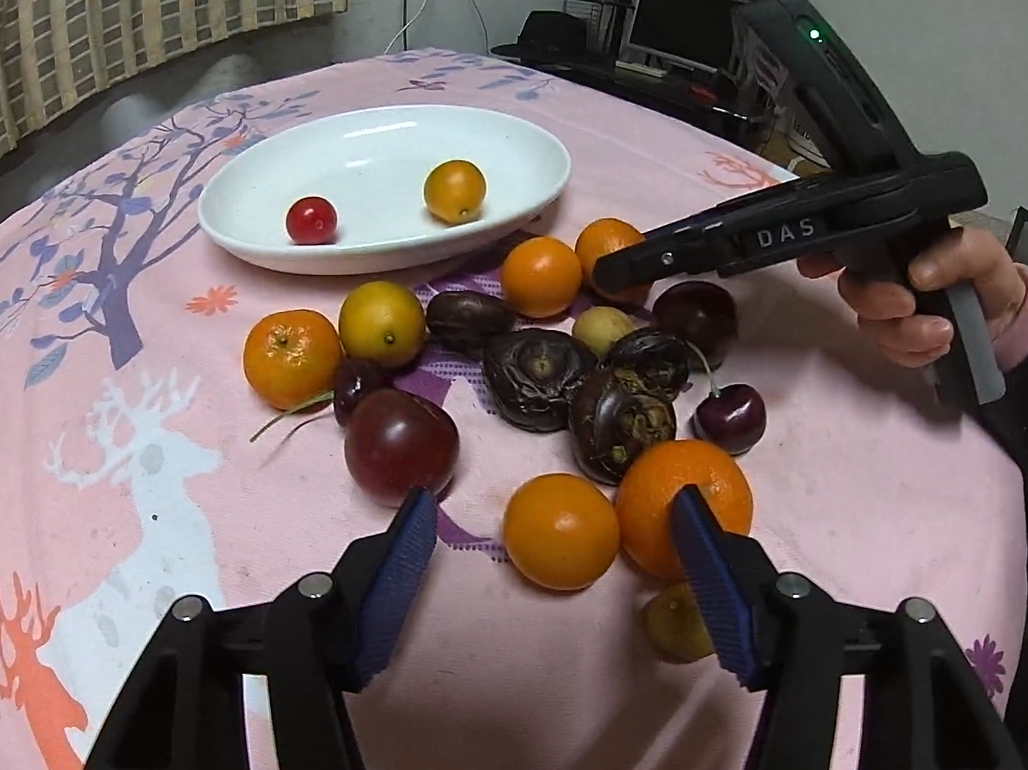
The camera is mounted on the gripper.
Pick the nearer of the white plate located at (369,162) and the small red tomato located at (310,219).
the small red tomato
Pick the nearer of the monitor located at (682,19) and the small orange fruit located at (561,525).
the small orange fruit
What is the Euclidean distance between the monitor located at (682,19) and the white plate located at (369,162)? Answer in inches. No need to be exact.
approximately 55 in
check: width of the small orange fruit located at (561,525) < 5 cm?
yes
